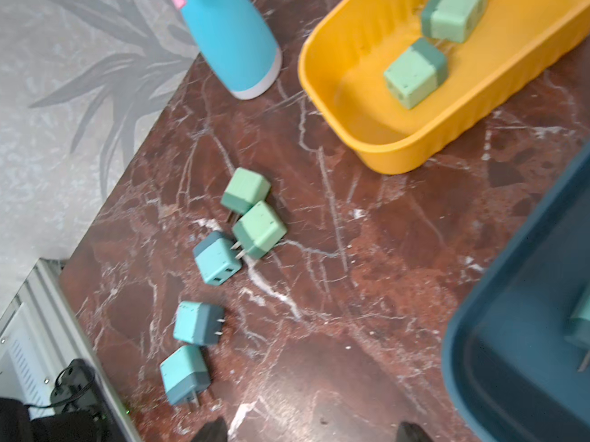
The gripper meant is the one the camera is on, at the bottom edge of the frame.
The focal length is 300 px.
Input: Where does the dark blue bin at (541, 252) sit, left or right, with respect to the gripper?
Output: right
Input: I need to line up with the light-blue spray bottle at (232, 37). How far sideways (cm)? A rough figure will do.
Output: 9 centimetres to the left
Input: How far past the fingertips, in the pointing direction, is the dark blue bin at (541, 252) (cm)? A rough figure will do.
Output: approx. 15 centimetres
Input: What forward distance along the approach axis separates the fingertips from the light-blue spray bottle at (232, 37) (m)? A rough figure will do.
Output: approx. 0.34 metres
